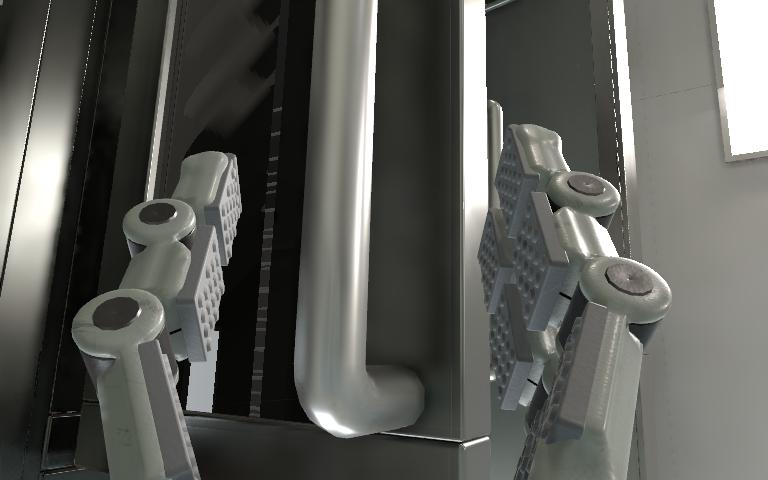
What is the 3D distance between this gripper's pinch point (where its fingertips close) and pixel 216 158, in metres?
0.04

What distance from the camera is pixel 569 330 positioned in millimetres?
98

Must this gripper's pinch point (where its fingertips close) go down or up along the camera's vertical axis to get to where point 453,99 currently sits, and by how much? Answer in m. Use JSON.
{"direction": "up", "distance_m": 0.054}

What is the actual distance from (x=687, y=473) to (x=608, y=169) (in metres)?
1.03

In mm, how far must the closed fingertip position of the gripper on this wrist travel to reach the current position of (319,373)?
67

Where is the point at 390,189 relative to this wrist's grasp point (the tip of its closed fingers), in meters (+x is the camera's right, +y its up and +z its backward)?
(0.008, 0.014, -0.109)

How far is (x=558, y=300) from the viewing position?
104 mm

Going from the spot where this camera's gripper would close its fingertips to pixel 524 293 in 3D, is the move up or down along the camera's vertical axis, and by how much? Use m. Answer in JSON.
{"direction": "down", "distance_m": 0.021}

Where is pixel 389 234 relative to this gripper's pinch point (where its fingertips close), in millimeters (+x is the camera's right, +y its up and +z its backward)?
(7, -7, -104)

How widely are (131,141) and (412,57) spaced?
0.22 metres

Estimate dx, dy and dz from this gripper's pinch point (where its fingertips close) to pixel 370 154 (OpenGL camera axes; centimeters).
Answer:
(0.0, 2.2, -5.9)

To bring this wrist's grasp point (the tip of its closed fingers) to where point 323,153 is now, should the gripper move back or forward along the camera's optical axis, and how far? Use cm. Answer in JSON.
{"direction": "forward", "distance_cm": 5.2}

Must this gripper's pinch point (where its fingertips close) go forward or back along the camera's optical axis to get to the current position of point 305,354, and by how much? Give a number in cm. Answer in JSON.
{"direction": "forward", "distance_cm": 3.8}

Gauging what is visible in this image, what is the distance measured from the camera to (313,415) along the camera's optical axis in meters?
0.19

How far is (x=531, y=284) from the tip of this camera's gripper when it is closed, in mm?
55

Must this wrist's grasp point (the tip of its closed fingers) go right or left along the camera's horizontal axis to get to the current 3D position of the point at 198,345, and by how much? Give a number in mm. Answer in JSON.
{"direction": "left", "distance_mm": 32}

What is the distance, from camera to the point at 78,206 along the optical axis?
0.38 m

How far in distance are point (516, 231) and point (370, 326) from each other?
12.9cm

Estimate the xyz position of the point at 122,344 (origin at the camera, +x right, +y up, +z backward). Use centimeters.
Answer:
(-4.4, -1.7, -9.0)

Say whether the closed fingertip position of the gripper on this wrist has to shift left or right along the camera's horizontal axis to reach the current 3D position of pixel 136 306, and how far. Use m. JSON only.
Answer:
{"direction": "left", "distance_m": 0.039}
